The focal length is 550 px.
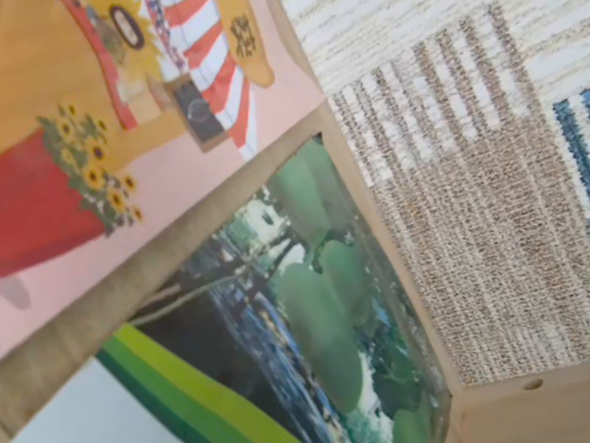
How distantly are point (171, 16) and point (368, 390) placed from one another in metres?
0.111

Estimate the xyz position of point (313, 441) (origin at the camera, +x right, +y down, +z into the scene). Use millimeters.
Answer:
(4, 48, 129)

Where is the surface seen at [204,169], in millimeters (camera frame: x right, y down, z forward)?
(-22, -11, 131)

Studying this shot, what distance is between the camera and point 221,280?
0.395 ft

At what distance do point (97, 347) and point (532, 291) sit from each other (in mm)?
382

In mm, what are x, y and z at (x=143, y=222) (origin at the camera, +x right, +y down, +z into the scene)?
(-30, 0, 104)

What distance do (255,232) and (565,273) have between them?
1.051ft

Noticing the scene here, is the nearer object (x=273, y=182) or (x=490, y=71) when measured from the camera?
(x=273, y=182)

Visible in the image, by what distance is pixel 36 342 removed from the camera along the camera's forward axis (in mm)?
73

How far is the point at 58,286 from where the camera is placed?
3.13 inches

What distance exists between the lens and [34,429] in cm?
6.7

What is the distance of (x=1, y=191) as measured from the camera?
0.076m

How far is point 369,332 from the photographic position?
183 millimetres

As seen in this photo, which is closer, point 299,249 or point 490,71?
point 299,249

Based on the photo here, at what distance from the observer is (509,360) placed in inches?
17.23

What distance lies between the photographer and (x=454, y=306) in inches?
17.13

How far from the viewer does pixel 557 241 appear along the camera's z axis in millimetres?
401

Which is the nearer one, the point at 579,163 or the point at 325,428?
the point at 325,428

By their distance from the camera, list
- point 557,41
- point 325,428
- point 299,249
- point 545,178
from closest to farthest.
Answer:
point 325,428
point 299,249
point 557,41
point 545,178

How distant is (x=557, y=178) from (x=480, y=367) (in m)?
0.140

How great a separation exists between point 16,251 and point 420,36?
342 millimetres

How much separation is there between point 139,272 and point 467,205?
34.0 cm

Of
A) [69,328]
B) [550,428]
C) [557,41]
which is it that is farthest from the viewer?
[557,41]
